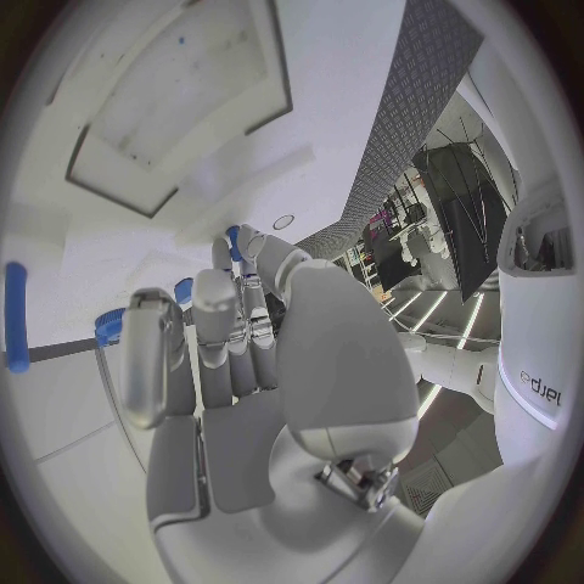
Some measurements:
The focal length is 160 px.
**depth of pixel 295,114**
approx. 0.061 m

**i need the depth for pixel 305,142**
approx. 0.081 m

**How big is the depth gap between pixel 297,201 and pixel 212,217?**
approx. 0.035 m

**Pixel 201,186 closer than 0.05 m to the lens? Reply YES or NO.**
NO

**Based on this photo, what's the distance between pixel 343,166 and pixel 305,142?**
approx. 0.053 m

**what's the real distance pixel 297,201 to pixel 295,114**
approx. 0.077 m

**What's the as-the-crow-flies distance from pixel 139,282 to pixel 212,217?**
approx. 0.093 m

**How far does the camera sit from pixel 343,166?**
approx. 0.117 m

